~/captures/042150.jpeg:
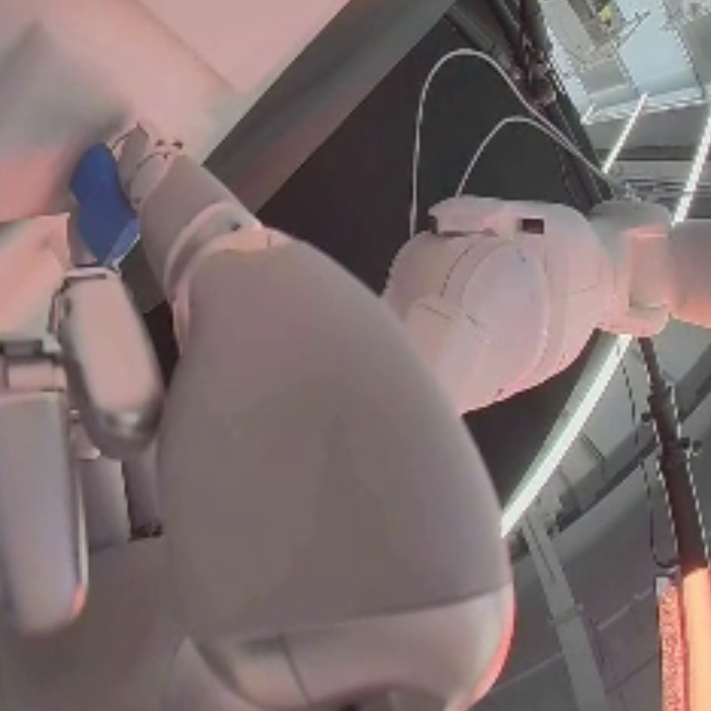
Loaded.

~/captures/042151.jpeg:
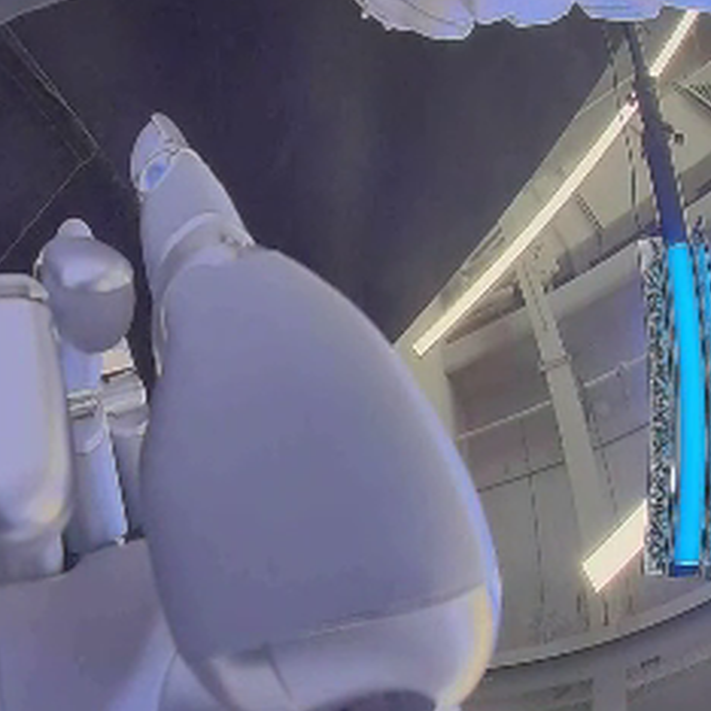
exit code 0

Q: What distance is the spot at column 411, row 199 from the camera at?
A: about 49 in
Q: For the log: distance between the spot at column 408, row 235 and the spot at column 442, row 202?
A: about 5 in
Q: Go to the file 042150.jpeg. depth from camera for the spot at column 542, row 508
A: about 112 in
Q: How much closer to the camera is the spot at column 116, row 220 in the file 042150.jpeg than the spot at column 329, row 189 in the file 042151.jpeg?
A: 42 in
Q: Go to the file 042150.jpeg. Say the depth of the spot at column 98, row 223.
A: about 4 in
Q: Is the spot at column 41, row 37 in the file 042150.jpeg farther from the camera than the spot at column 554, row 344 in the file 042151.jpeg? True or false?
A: false
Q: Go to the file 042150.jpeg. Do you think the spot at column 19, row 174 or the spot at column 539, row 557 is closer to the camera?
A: the spot at column 19, row 174
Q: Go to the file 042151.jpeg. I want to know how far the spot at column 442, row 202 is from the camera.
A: about 50 in
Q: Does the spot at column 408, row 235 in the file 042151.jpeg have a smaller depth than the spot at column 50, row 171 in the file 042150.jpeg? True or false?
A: false
